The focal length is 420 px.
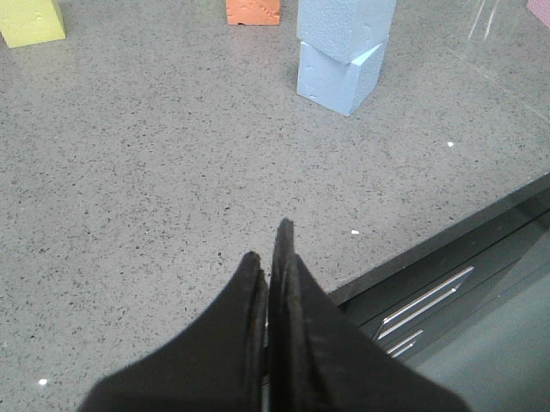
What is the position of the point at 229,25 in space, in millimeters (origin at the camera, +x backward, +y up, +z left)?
(-509, 195, 56)

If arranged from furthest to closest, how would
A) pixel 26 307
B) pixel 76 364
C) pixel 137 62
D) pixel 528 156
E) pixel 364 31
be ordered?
pixel 137 62, pixel 528 156, pixel 364 31, pixel 26 307, pixel 76 364

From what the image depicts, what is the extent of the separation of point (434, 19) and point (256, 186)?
0.346 metres

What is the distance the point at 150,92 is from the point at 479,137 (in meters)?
0.321

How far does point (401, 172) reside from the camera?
1.202 ft

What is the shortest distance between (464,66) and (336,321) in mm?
462

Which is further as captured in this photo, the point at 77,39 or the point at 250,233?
the point at 77,39

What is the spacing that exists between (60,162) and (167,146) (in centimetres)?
9.0

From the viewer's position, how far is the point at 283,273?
0.328 feet

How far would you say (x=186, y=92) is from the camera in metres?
0.429

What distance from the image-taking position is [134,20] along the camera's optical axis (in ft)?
1.677

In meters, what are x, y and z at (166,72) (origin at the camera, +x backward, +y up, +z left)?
(-0.448, 0.121, 0.116)

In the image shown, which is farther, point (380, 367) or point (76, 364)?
point (76, 364)

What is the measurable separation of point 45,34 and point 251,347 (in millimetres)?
511

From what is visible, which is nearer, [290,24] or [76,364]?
[76,364]

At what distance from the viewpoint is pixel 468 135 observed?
39.7 cm

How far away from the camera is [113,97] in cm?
42.0

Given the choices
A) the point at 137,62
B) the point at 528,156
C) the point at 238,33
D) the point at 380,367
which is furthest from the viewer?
the point at 238,33

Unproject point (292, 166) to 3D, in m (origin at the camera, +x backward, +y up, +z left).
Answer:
(-0.367, 0.018, -0.015)

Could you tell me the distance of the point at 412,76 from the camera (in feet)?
1.484

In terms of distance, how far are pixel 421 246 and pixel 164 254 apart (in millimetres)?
197

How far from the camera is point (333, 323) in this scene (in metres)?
0.077

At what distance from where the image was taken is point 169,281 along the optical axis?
0.972 feet
